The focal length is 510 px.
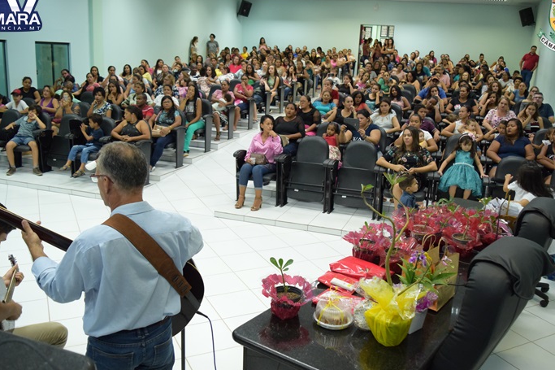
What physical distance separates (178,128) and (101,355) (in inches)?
261

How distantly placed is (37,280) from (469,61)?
18.4 m

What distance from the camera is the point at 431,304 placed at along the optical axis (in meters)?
2.31

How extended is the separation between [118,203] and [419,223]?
77.3 inches

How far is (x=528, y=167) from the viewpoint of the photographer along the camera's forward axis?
168 inches

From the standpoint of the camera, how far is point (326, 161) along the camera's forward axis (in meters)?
6.54

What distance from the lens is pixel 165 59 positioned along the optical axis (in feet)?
54.8

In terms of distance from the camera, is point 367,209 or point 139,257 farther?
point 367,209

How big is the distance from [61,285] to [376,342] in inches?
49.3

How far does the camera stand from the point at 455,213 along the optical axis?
3276mm

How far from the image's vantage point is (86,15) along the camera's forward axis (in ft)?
42.6

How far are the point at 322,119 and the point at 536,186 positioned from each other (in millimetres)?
5580

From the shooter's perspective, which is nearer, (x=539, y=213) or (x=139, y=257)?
(x=139, y=257)

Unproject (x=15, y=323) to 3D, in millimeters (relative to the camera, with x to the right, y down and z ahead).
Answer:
(-1913, 1011, 3717)

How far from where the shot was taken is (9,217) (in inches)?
82.6

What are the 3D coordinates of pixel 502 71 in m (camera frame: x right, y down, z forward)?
(6.49, -3.25, 14.70)

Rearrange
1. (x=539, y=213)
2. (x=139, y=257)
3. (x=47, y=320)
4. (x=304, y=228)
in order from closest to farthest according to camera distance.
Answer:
(x=139, y=257), (x=539, y=213), (x=47, y=320), (x=304, y=228)

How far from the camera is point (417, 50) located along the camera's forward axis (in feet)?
67.4

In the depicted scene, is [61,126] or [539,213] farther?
[61,126]

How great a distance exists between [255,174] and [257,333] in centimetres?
461

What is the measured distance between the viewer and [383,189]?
644 centimetres

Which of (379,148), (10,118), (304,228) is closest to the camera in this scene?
(304,228)

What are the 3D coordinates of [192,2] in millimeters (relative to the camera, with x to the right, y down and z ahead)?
(-2960, -6406, 18030)
